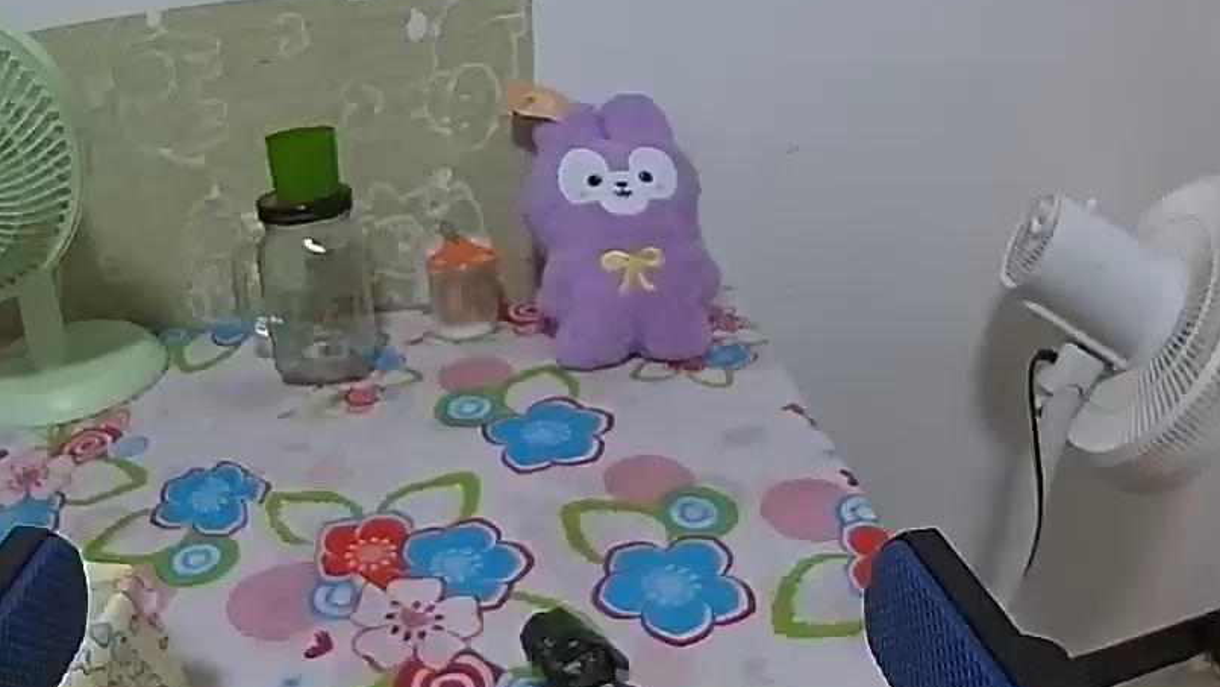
Which side of the green lid at <302, 156> is the midpoint between the green lid at <302, 156> and the purple plush rabbit at <614, 197>, left or right?
=> right
Suppose a toss meant for the purple plush rabbit at <614, 197> hit the green lid at <302, 156> instead. Did it go wide to the left or right of the target, as seen by the camera?
=> left
